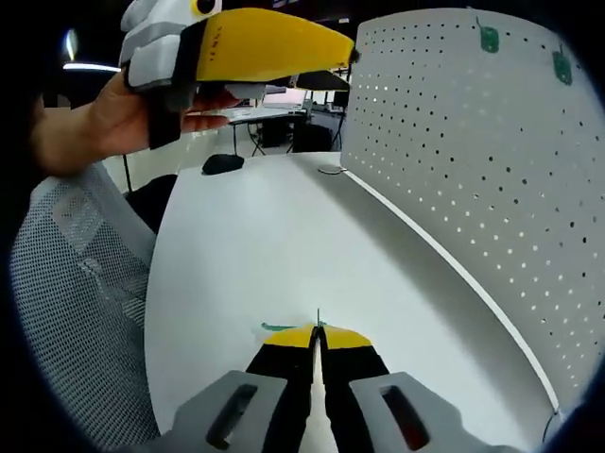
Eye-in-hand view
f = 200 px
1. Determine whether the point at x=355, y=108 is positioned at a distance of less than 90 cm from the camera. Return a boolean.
True
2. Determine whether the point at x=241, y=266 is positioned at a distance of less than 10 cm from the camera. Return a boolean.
False
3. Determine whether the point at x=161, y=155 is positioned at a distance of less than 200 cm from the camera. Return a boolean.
False
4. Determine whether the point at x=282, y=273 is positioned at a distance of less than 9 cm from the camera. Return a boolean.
False
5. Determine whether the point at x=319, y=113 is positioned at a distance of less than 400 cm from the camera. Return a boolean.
True
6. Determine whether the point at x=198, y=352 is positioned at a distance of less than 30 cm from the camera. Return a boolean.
True
